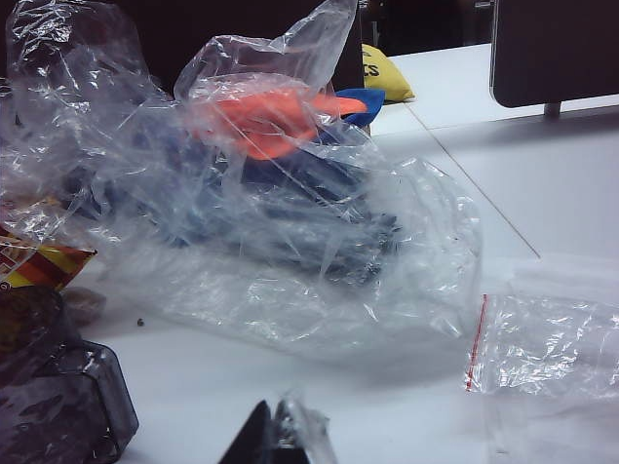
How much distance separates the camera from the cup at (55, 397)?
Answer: 23 cm from the camera.
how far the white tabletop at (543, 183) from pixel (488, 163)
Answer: About 9 cm apart.
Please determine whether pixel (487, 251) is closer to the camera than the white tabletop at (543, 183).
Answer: Yes
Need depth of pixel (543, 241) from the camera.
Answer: 41 cm.
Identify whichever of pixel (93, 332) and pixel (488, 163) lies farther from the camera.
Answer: Pixel (488, 163) is the more distant one.
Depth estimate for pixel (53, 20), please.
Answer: Pixel (53, 20) sits about 41 cm away.
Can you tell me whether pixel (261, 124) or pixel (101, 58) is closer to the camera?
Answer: Pixel (261, 124), it seems.
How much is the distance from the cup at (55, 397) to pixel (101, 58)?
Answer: About 33 cm apart.
